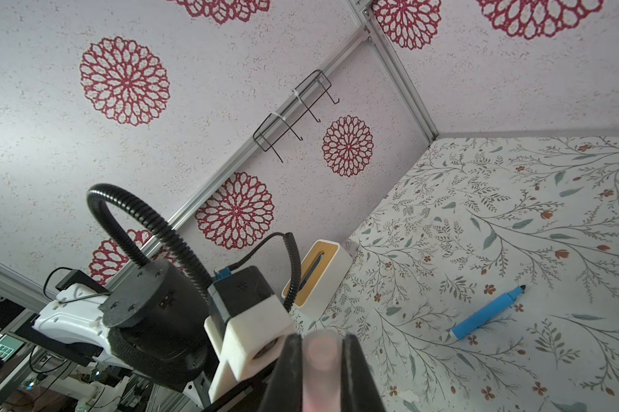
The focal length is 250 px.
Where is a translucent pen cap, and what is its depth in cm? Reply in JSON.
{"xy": [320, 376], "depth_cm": 7.4}
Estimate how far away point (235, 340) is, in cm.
12.6
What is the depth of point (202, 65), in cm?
60.3
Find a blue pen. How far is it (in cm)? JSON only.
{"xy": [484, 312], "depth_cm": 36.8}
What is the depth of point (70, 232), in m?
0.586
